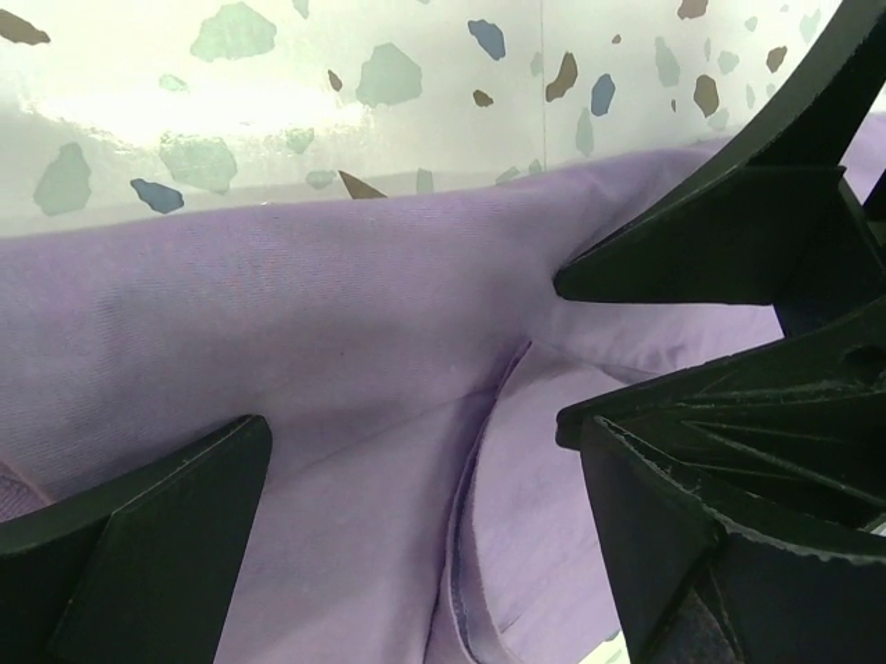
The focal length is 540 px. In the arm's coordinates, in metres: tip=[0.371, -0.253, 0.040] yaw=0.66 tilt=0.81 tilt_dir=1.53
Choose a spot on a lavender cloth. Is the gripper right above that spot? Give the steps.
Lavender cloth: at (407, 349)
Going straight down, the gripper lands at: (386, 402)
Error right in the image ≈ 0.006 m
Error up in the image ≈ 0.016 m
Image right, in the arm's axes = (cos(yaw), sin(yaw)) = (cos(0.66), sin(0.66)) = (0.790, 0.613)
Image up, in the arm's axes = (-sin(yaw), cos(yaw)) = (-0.613, 0.790)
Move = error right * image right + error up * image up = 0.006 * (0.790, 0.613) + 0.016 * (-0.613, 0.790) = (-0.005, 0.016) m
New position = tip + move = (0.371, -0.253) + (-0.005, 0.016) = (0.366, -0.237) m
Distance to move = sqrt((-0.005)^2 + 0.016^2) = 0.017 m
Lined up (within 0.02 m)? 0.017 < 0.02, so yes
